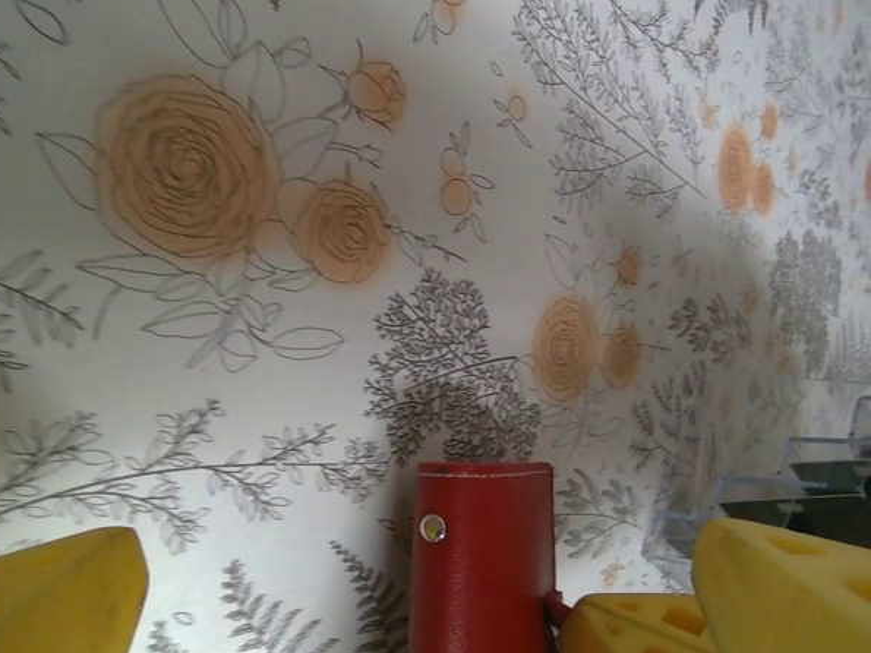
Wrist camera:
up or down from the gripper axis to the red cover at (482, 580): down
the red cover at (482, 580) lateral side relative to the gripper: right
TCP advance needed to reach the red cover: 3.9 cm
